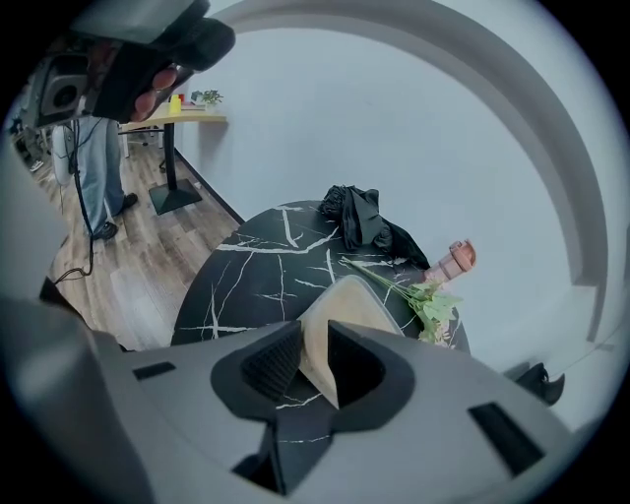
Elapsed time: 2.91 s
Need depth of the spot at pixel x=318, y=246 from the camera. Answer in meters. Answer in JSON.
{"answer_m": 0.277}

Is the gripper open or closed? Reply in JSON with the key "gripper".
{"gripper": "open"}

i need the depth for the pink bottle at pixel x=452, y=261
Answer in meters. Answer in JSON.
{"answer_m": 0.351}

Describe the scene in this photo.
A wide-angle view from a gripper looks over a dark table with white marble-like veins, holding a crumpled black item, a pinkish bottle-like object and a sprig with green leaves. The gripper's jaws are around a light tan, flat object. In the background are a pale wall, a wood-look floor, another table and a person's legs.

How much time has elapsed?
The elapsed time is 2.91 s.

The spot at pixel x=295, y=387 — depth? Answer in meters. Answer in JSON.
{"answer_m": 0.131}

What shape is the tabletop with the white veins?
Round

